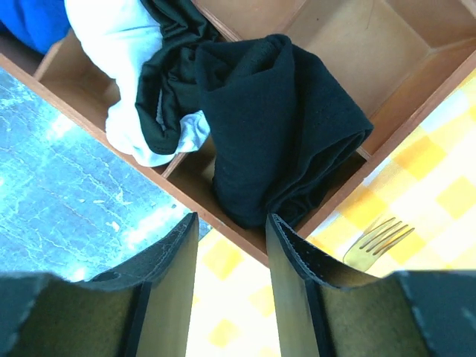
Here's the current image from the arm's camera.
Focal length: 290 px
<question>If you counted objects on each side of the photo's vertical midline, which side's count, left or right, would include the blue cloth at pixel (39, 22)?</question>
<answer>Left</answer>
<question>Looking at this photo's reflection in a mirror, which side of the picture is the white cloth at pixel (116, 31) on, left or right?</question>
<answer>Right</answer>
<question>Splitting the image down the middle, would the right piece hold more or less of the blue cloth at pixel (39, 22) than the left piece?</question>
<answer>Less</answer>
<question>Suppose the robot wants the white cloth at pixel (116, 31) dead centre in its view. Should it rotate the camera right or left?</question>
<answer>Left</answer>
